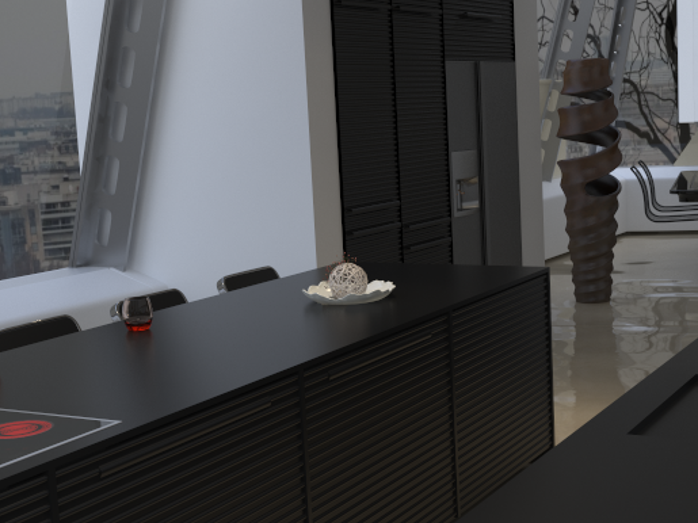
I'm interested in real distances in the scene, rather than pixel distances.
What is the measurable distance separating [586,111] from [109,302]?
4.06 m

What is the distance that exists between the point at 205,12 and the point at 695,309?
13.9 ft

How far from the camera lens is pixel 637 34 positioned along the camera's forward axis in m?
12.9

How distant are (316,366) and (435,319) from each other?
2.49 ft

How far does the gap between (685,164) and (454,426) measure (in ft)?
32.2

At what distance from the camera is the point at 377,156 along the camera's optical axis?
6.57 meters

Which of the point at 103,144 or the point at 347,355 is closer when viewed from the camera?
the point at 347,355

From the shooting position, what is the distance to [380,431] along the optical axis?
375 cm

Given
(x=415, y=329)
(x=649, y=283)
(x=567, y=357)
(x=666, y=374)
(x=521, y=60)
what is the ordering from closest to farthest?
(x=666, y=374) → (x=415, y=329) → (x=567, y=357) → (x=521, y=60) → (x=649, y=283)

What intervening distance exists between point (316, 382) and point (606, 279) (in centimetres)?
588

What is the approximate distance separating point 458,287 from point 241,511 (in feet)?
5.40

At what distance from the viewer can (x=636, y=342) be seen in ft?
24.5

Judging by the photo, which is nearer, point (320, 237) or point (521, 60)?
point (320, 237)

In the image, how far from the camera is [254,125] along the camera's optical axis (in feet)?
20.3

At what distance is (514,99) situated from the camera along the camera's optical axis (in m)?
8.03

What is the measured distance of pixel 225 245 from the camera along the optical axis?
639cm

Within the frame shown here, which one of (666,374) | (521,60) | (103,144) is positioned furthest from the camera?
(521,60)

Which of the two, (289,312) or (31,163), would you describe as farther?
(31,163)

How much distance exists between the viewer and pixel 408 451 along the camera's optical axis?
155 inches

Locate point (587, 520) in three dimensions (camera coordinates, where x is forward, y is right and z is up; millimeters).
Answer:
(1976, 397, -432)

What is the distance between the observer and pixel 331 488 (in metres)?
3.51

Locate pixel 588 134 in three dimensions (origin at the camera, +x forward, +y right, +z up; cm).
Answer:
(912, 184, 97)

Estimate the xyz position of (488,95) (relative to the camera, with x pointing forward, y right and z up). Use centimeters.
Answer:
(770, 90, 107)
